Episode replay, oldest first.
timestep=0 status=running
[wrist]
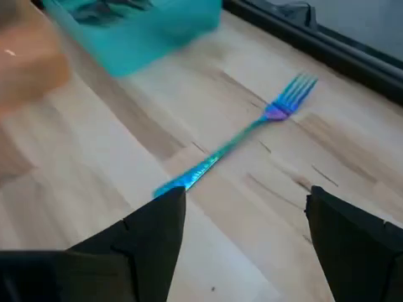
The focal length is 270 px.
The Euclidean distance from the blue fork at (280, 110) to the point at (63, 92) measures 25.2 centimeters.
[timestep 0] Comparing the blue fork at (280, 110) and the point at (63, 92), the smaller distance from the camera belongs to the blue fork at (280, 110).
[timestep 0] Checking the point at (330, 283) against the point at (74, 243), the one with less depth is the point at (330, 283).
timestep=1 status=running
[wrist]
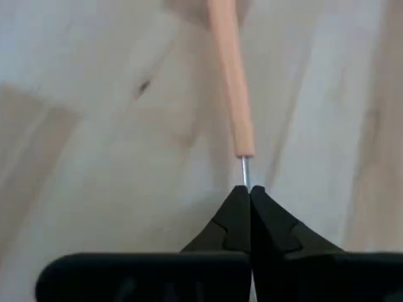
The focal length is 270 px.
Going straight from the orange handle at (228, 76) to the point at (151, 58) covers 4.0 centimeters.
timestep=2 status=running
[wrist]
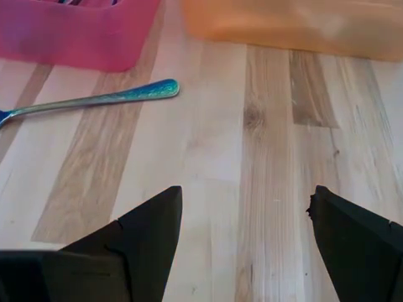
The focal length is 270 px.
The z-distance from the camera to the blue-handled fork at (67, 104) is 23.3 centimeters.
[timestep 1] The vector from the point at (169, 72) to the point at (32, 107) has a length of 6.3 centimeters.
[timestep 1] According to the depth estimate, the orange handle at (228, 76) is 13.3 centimeters from the camera.
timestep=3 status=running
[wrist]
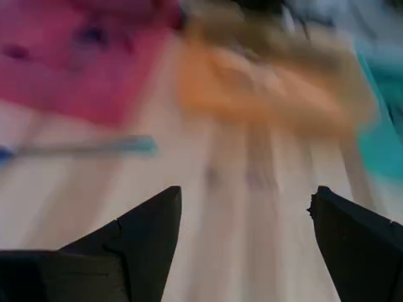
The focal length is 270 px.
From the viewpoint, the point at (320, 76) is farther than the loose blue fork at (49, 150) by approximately 16.5 centimeters.
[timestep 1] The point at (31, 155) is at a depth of 11.7 centimeters.
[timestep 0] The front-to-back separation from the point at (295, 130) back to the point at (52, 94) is 6.7 centimeters.
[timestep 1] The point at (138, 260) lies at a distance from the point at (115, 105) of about 10.5 centimeters.
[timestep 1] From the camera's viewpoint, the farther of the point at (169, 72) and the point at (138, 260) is the point at (169, 72).
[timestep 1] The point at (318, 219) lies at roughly 12.9 centimeters from the camera.
